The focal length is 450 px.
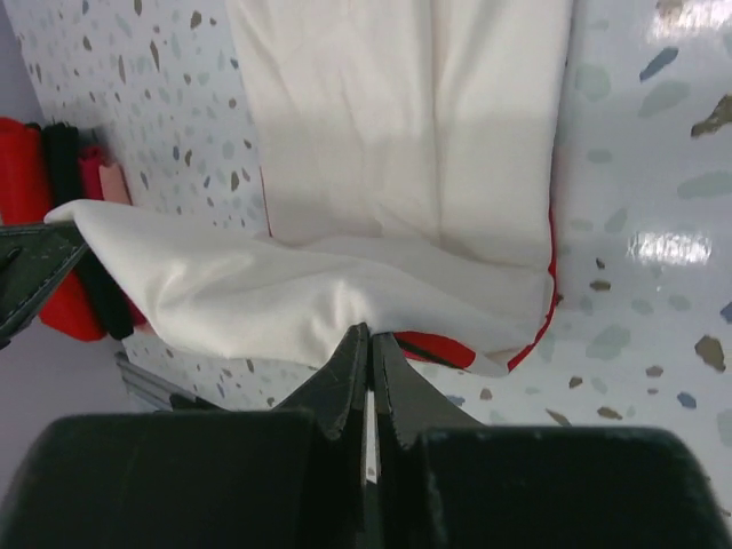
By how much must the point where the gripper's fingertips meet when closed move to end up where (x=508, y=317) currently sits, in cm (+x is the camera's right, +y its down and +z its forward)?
(7.1, 0.1, 8.6)

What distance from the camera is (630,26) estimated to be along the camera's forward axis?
19.5 centimetres

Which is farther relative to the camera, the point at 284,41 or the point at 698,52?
the point at 284,41

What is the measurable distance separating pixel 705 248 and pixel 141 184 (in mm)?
541

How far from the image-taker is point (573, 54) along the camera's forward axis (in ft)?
0.697

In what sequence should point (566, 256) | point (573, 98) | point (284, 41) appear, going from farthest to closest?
point (284, 41)
point (566, 256)
point (573, 98)

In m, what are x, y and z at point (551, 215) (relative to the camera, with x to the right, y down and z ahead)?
(0.096, -0.036, 0.245)

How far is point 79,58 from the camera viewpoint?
515mm

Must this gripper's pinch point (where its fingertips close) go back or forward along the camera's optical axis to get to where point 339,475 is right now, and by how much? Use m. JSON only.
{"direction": "back", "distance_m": 0.099}

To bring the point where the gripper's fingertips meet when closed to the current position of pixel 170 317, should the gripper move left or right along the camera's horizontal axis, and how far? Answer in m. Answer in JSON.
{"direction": "left", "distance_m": 0.087}

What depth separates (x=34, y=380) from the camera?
69.8 centimetres

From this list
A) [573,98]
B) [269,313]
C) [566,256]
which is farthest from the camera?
[566,256]

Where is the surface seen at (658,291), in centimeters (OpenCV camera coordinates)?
(14.3, 0.5, 22.4)

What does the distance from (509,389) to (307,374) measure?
21.4 centimetres

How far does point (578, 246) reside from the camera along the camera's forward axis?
0.241m

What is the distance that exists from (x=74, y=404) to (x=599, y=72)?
86.8 cm

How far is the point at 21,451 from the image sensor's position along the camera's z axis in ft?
2.284

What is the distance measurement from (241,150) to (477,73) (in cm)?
22.4

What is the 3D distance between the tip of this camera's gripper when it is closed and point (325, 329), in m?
0.021

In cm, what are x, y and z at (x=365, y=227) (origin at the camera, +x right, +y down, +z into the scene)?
(-0.7, -3.9, 32.3)

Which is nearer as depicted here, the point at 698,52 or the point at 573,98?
the point at 698,52

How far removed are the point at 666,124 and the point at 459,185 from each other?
0.355ft

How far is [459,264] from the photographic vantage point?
0.852ft

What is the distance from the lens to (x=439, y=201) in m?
0.281

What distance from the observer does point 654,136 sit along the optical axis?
203mm

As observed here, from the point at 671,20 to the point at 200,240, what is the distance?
0.758 ft

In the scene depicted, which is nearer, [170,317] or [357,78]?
[170,317]
